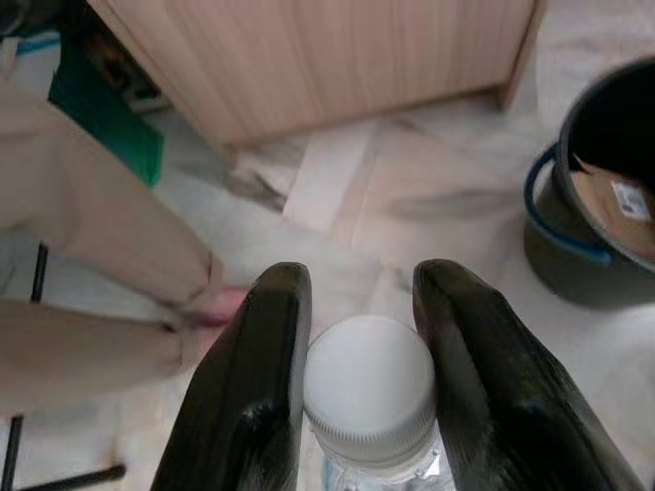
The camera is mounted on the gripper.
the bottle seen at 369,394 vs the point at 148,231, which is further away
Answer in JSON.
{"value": "point at 148,231"}
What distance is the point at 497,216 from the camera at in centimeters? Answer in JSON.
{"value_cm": 78.7}
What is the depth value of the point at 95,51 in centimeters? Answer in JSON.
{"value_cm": 88.4}
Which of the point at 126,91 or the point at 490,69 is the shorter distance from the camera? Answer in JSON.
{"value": "point at 490,69"}
